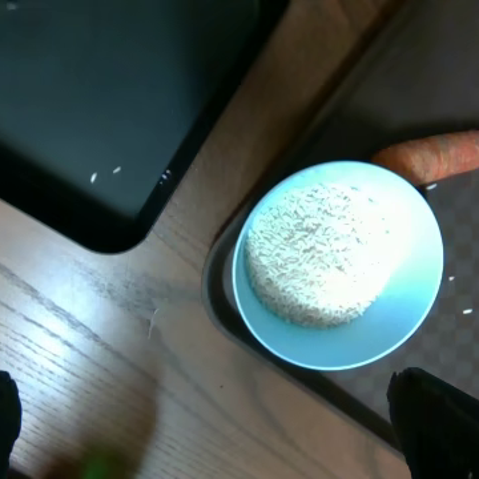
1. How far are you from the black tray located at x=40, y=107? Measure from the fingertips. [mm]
About 221 mm.
